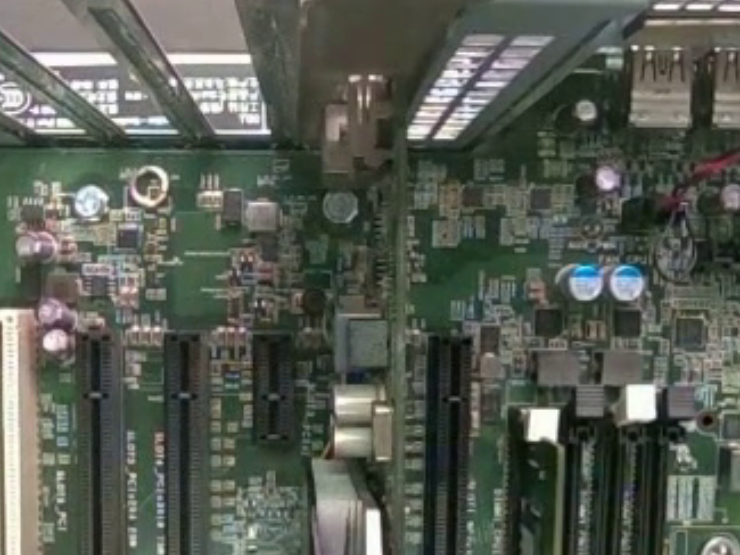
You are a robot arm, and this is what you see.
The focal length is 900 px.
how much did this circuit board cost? i can't tell the price from a photo.
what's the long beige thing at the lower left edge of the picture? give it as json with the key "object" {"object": "expansion slot"}
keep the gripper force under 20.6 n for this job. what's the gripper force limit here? the gripper force should stay under 20.6 n.
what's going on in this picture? it's a close view inside a computer case, showing a green circuit board with slots, capacitors, connectors and metal framing.
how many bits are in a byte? eight bits
From this vantage point, how far off is the spot at pixel (422,155)? 215 millimetres
